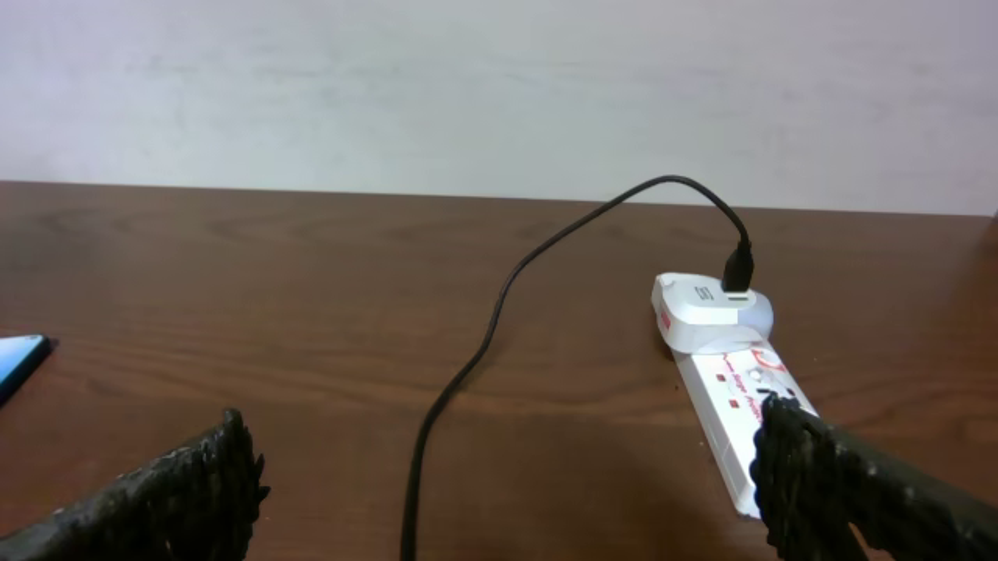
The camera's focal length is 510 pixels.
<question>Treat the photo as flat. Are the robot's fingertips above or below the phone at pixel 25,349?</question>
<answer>below</answer>
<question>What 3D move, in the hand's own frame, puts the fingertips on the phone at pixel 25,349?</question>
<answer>33.1 cm to the left / 12.1 cm down / 22.6 cm forward</answer>
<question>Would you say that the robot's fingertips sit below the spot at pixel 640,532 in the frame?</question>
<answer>no</answer>
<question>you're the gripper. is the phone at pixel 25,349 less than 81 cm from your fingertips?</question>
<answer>yes</answer>
